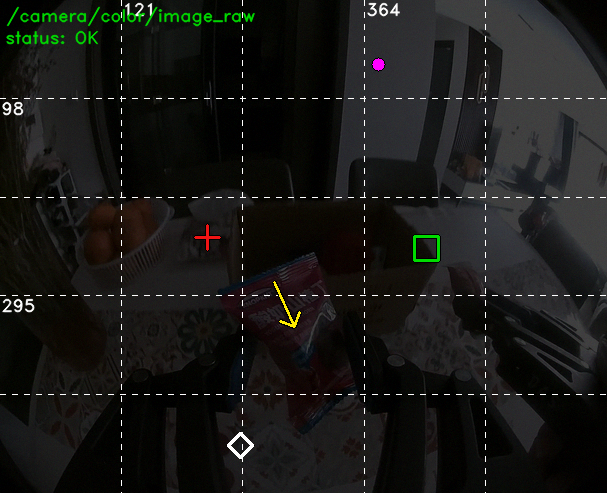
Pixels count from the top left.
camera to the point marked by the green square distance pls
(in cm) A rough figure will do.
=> 26cm
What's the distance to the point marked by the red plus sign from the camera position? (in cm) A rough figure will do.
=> 43cm
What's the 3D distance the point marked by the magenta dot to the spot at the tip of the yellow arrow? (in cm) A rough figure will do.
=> 151cm
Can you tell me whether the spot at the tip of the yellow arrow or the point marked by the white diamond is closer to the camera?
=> the spot at the tip of the yellow arrow
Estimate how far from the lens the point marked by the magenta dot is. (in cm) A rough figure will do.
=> 95cm
